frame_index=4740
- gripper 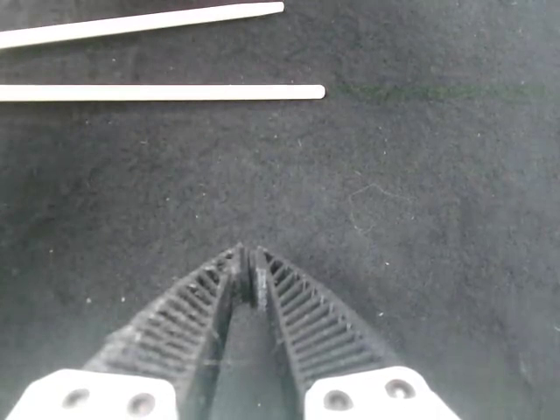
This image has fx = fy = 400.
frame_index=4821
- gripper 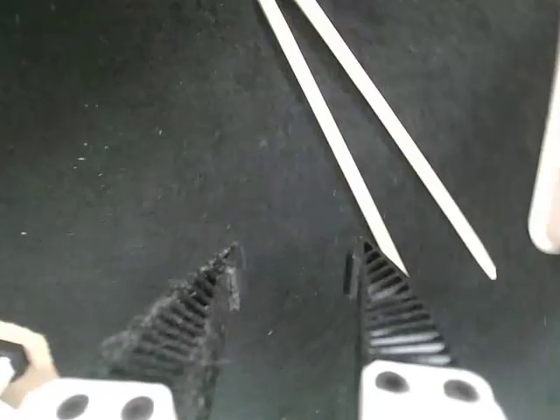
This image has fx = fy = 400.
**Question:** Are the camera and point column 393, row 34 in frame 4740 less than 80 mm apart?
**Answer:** no

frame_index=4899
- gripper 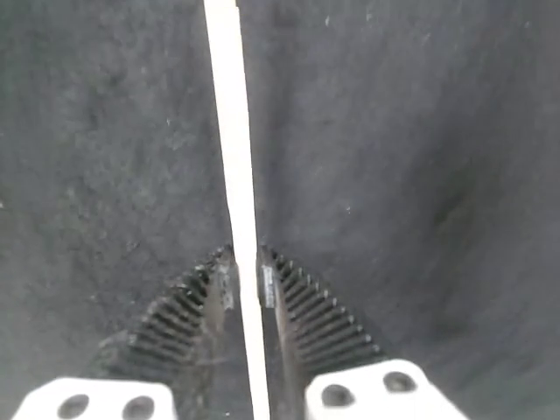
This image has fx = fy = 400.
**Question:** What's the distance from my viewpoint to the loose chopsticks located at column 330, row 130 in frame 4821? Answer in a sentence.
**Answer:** Measured from the camera, the loose chopsticks located at column 330, row 130 in frame 4821 is 177 mm away.

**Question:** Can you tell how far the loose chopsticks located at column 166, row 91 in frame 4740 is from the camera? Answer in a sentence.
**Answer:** The loose chopsticks located at column 166, row 91 in frame 4740 lies at roughly 168 mm from the camera.

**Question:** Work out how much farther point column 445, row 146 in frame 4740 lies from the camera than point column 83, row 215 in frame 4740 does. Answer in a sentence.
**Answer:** With point column 83, row 215 in frame 4740 set to zero depth, point column 445, row 146 in frame 4740 sits at 35 mm.

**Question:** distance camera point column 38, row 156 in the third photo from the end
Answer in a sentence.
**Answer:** The scene depth at point column 38, row 156 in the third photo from the end is 153 mm.

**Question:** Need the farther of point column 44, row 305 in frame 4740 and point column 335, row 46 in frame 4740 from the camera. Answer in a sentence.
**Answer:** Of point column 44, row 305 in frame 4740 and point column 335, row 46 in frame 4740, the one farther from the camera is point column 335, row 46 in frame 4740.

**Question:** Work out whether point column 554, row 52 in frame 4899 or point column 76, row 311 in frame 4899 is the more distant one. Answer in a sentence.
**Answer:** In terms of distance to the camera, between point column 554, row 52 in frame 4899 and point column 76, row 311 in frame 4899 the larger belongs to point column 76, row 311 in frame 4899.

